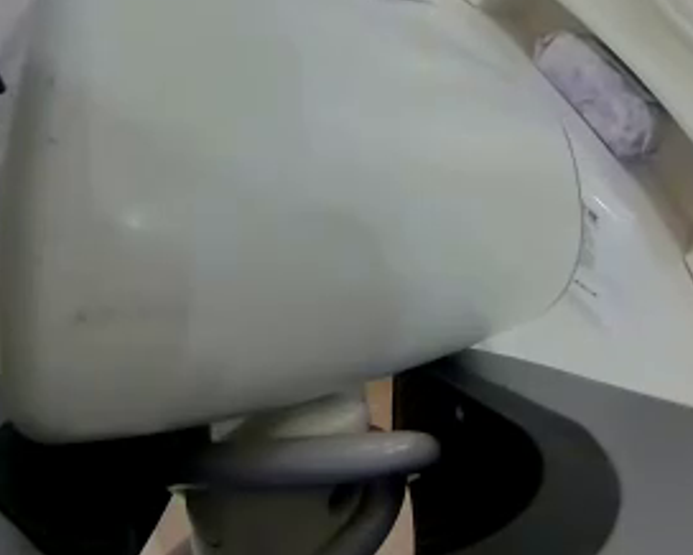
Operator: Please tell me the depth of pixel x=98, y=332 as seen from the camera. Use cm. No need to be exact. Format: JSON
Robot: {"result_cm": 5}
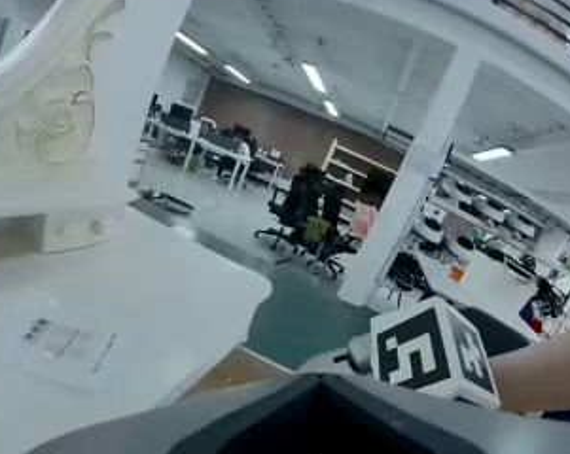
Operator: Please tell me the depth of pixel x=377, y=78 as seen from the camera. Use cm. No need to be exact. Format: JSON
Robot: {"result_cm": 362}
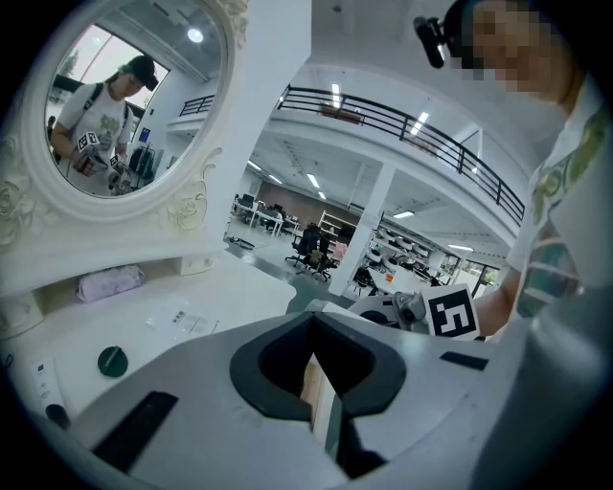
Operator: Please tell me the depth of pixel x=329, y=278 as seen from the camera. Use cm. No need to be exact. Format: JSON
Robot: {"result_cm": 351}
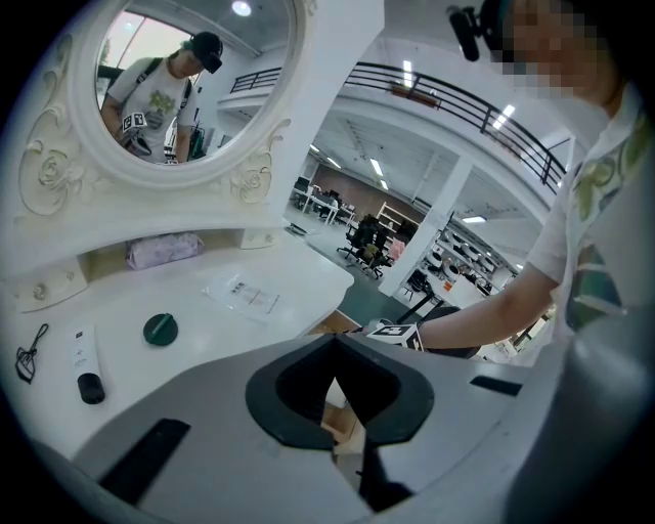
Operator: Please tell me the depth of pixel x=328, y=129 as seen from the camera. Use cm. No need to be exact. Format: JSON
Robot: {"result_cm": 316}
